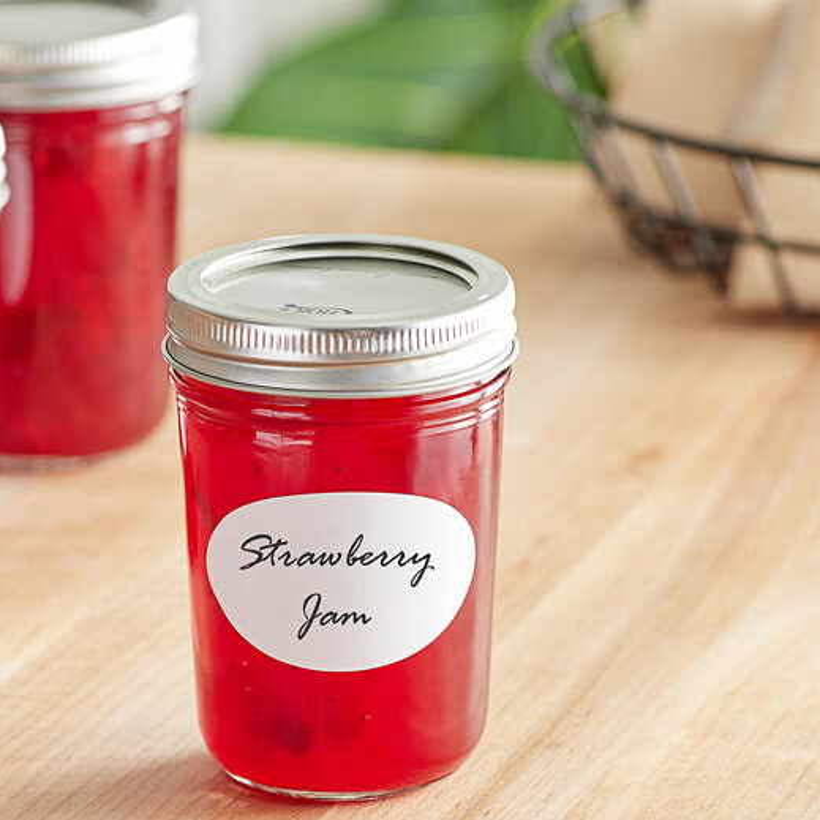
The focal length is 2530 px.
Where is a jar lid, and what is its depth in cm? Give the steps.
Position in the image: (342, 316)
Edge pixels: (168, 316), (512, 316)
Size in the image = 512 - 168 = 344 px
Real size ~ 7.1 cm
Depth = focal length * real size / size in the image = 2530 * 7.1 / 344 = 52.2 cm
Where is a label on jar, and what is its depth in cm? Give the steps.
Position in the image: (343, 575)
Edge pixels: (210, 582), (473, 572)
Size in the image = sqrt((473 - 210)**2 + (582 - 572)**2) = 263 px
Real size ~ 5.5 cm
Depth = focal length * real size / size in the image = 2530 * 5.5 / 263 = 52.9 cm
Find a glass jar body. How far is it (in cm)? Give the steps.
Position in the image: (367, 702)
Edge pixels: (335, 398), (345, 797)
Size in the image = sqrt((345 - 335)**2 + (797 - 398)**2) = 399 px
Real size ~ 8.5 cm
Depth = focal length * real size / size in the image = 2530 * 8.5 / 399 = 53.9 cm
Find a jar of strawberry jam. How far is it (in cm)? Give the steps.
Position in the image: (340, 501)
Edge pixels: (340, 236), (340, 795)
Size in the image = 795 - 236 = 559 px
Real size ~ 11.7 cm
Depth = focal length * real size / size in the image = 2530 * 11.7 / 559 = 53.0 cm
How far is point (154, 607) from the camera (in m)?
0.66
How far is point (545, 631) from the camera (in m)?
0.64
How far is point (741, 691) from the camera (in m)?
0.61
